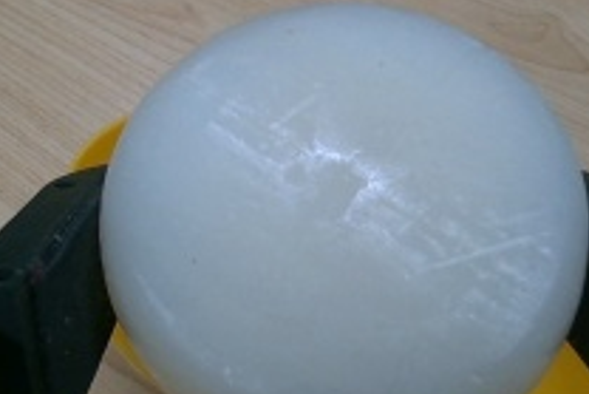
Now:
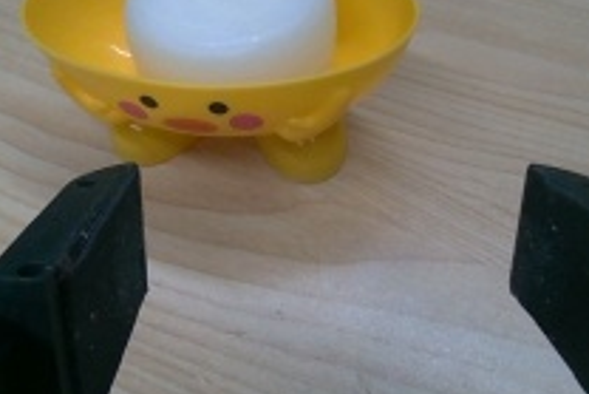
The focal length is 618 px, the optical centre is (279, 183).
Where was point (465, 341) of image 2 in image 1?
out of view
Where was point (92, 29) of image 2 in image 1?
hidden
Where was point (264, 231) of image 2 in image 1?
out of view
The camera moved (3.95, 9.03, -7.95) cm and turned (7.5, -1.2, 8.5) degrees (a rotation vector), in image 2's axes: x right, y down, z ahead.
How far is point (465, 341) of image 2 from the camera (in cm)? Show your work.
Same point in image 1: out of view, so can't triangulate
Depth ~ 18.0 cm
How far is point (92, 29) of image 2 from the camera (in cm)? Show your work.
Same point in image 1: hidden, so can't triangulate
Depth ~ 21.8 cm
